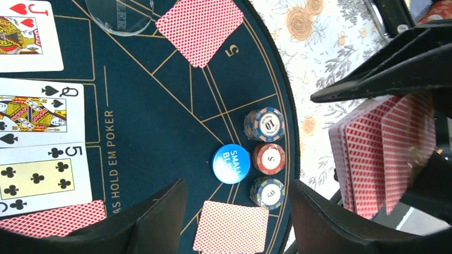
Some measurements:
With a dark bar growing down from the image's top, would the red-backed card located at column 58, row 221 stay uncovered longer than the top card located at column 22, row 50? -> yes
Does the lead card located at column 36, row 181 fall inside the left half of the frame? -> yes
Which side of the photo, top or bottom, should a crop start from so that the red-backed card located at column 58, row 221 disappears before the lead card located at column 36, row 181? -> bottom
